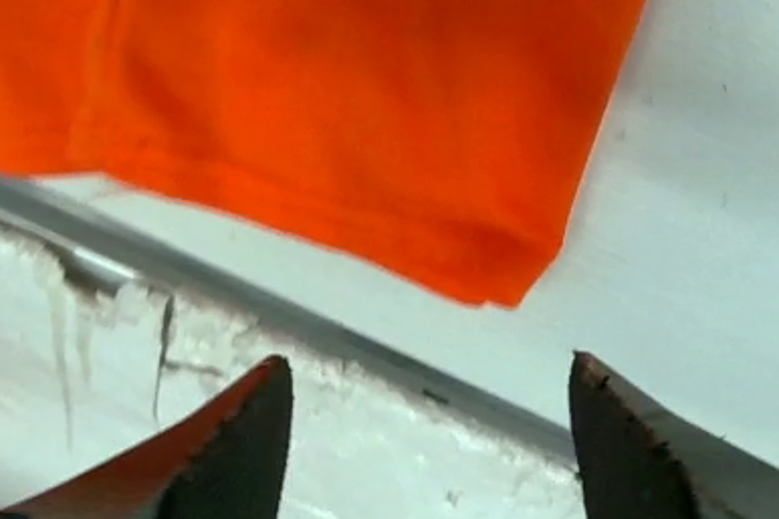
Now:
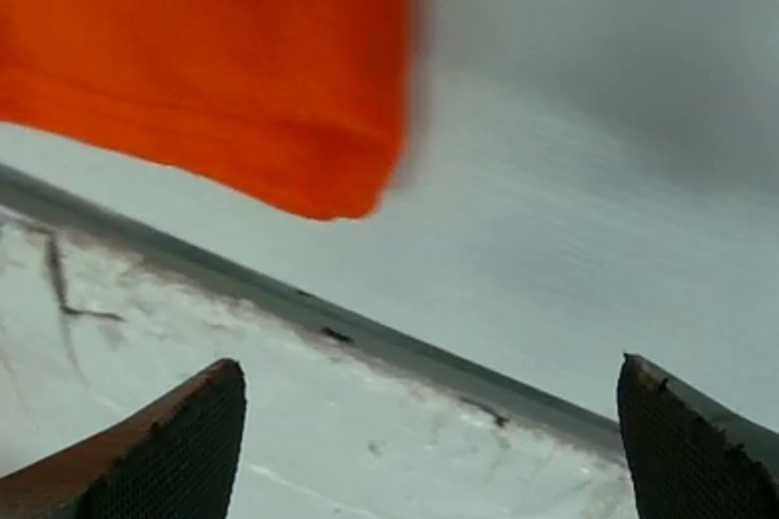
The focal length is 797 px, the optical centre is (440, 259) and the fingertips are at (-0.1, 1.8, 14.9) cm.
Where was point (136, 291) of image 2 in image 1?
[246, 351]
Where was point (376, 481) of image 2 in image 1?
out of view
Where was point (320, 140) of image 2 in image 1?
[487, 241]
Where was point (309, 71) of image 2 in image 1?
[490, 181]
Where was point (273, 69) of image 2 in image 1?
[456, 176]
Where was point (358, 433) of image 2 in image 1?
[439, 484]
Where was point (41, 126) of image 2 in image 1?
[229, 210]
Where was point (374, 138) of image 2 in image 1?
[537, 243]
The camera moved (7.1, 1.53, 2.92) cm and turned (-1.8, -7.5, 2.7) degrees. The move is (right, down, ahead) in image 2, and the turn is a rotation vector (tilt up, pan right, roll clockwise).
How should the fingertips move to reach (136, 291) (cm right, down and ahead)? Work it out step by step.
In image 1: (246, 351)
Lens distortion: small
Corrected for the turn = (246, 351) rotated by (1.8, 7.5, -2.7) degrees = (358, 330)
Disparity in x = 358 - 136 = 222 px
Pixels from centre = 358 - 440 = -82 px
Depth = (focal length × move right - pixels from centre × move ahead) / disparity = (797 × 7.1 - (-82) × 2.92) / 222 = (5658.7 - (-239.44)) / 222 = 5898.14 / 222 = 26.6 cm
Right of the camera = (x - centre x) × depth / focal length = (136 - 440) × 26.6 / 797 = -10.1 cm
Down from the camera = (y - centre y) × depth / focal length = (291 - 259) × 26.6 / 797 = 1.1 cm
Offset = (right, down, depth) - fingertips = (-10.1, 1.1, 26.6) - (-0.1, 1.8, 14.9) = (-10.0, -0.7, 11.7) cm
Between the fingers? no
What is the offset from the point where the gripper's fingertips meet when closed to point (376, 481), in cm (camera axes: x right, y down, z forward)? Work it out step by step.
In image 1: out of view, so can't triangulate
Depth by eye ≈ 28.9 cm
Right of the camera = (x - centre x) × depth / focal length = (376 - 440) × 28.9 / 797 = -2.3 cm
Down from the camera = (y - centre y) × depth / focal length = (481 - 259) × 28.9 / 797 = 8.0 cm
Offset = (right, down, depth) - fingertips = (-2.3, 8.0, 28.9) - (-0.1, 1.8, 14.9) = (-2.2, 6.2, 14.0) cm
Between the fingers? no
